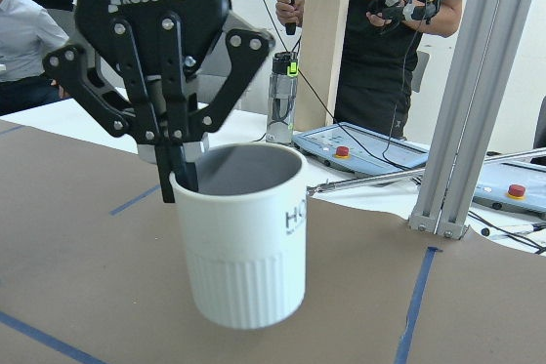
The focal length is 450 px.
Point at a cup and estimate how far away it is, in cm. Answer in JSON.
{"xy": [243, 221], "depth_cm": 26.3}
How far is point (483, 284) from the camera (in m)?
0.509
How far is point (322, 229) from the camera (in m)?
0.602
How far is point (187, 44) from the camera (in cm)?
25.0
